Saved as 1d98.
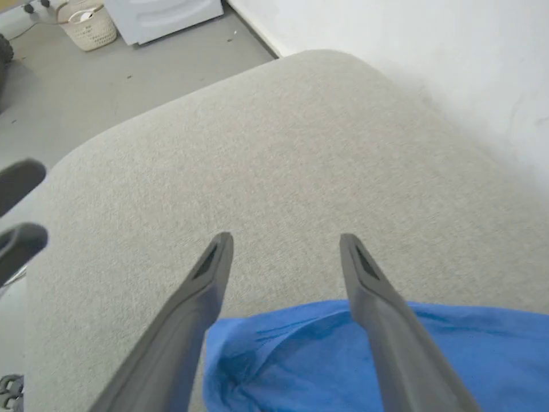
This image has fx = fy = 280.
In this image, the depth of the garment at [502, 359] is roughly 17.2cm.
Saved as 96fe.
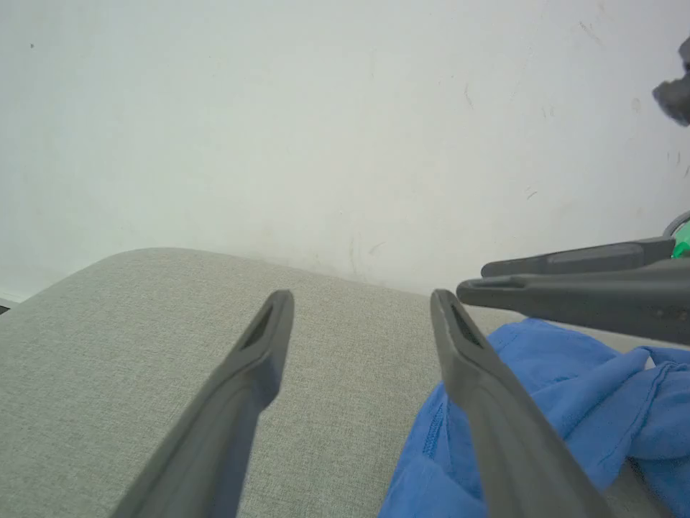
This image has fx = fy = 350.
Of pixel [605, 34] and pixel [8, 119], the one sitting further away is pixel [8, 119].
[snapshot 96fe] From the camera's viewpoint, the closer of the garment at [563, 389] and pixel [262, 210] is the garment at [563, 389].
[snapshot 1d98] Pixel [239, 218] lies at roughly 26.5cm from the camera.
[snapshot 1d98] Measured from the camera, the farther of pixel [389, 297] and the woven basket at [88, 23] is the woven basket at [88, 23].
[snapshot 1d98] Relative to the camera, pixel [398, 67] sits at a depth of 49.5cm.
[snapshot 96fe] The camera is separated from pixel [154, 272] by 41.3cm.
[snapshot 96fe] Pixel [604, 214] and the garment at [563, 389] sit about 32.7cm from each other.
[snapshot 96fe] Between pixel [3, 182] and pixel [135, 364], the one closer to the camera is pixel [135, 364].
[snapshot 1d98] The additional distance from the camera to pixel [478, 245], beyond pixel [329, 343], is 3.8cm.
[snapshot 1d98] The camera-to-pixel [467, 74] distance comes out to 37.1cm.
